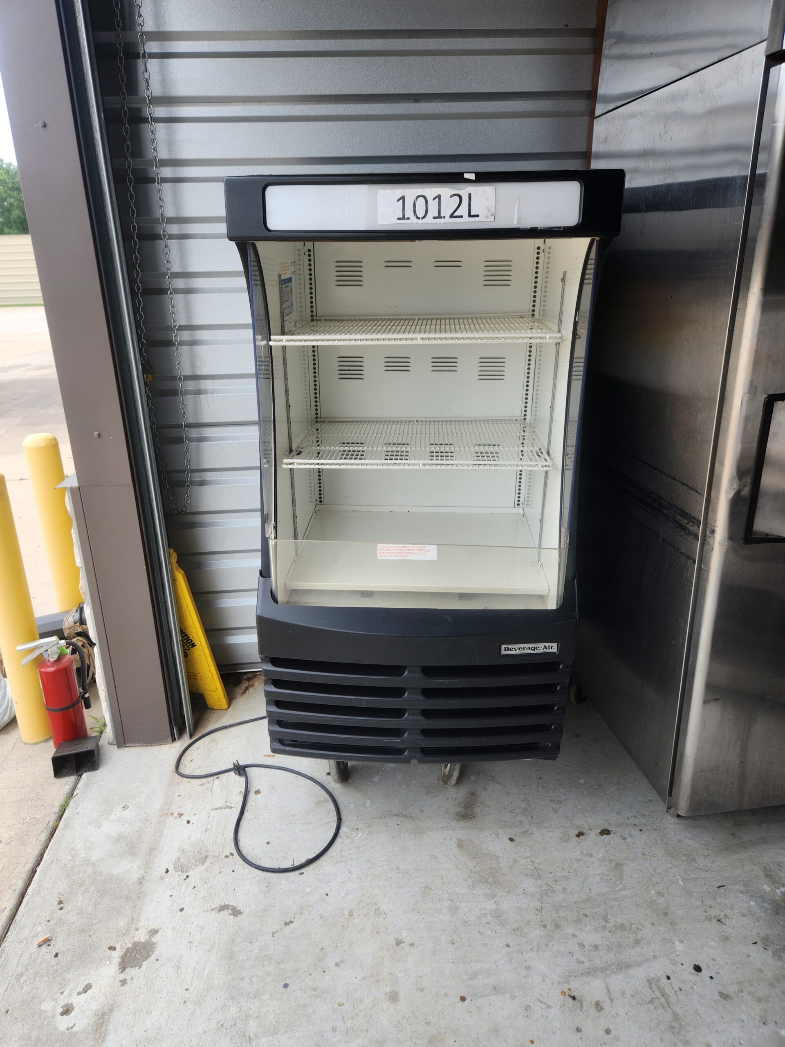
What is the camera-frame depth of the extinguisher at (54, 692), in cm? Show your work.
Edge pixels: (45, 638), (83, 737)
Actual size across the line of sight: about 32.8 cm
Size in pixels = sqrt((83 - 45)^2 + (737 - 638)^2) = 106 px
Focal length: about 700 px
Distance from the camera = focal length * actual size / size in pixels = 700 * 32.8 / 106 = 216.6 cm
